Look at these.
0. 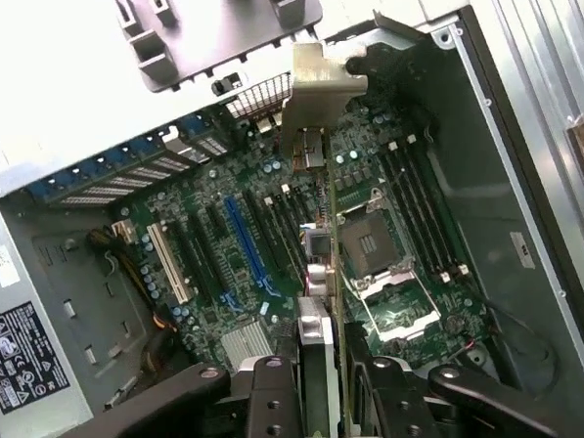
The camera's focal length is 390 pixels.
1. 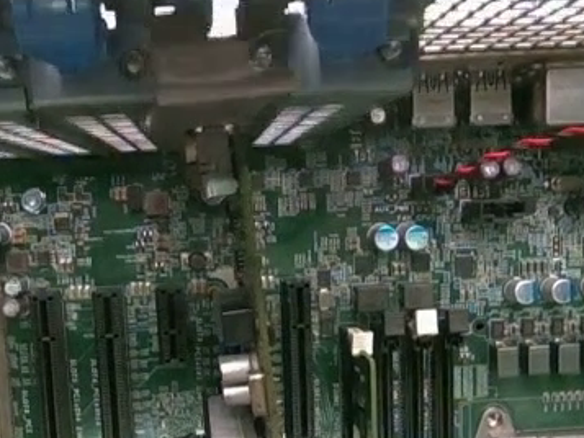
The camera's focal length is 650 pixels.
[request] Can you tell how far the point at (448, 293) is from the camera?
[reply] 8.8 inches
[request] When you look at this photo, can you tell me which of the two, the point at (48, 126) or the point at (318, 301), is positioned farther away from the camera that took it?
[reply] the point at (318, 301)
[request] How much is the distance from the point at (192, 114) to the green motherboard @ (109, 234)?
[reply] 4.0 inches
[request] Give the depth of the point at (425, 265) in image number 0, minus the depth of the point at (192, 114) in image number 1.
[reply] 11.1 inches
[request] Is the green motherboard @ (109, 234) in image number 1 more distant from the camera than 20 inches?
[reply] no
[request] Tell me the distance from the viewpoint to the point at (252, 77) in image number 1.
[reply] 4.1 inches
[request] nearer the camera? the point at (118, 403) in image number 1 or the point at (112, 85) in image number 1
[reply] the point at (112, 85) in image number 1
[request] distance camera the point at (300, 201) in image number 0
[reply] 15.7 inches
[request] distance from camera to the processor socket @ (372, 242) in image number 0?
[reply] 15.8 inches
